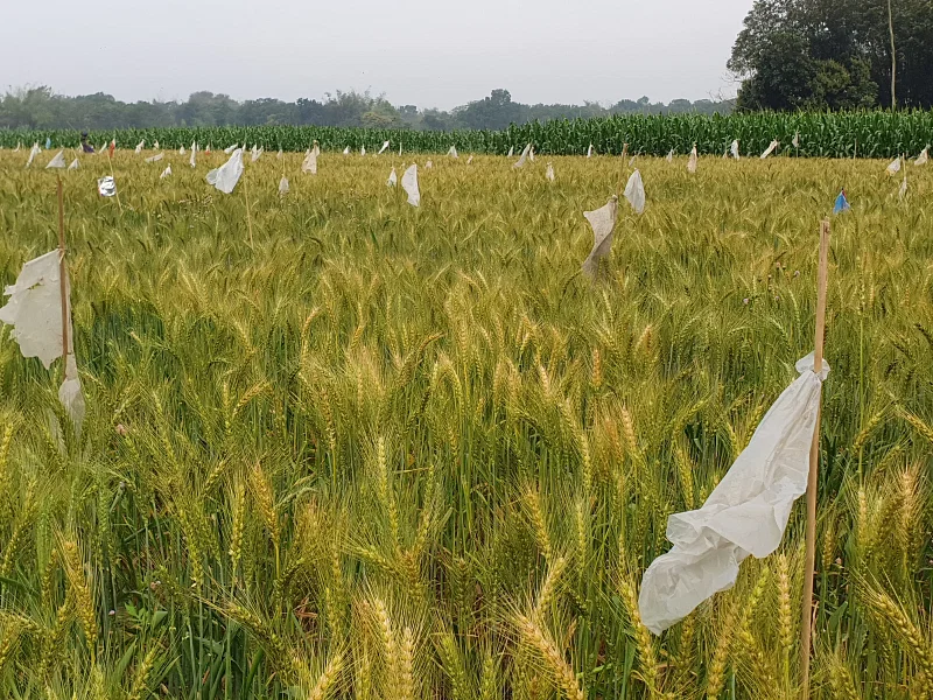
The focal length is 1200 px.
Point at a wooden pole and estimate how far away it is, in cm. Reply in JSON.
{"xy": [63, 271], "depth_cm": 287.1}
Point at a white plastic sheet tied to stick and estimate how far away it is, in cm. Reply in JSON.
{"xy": [736, 509], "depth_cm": 173.4}
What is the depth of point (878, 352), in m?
3.136
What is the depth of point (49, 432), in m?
2.575
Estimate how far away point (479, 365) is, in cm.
308.0
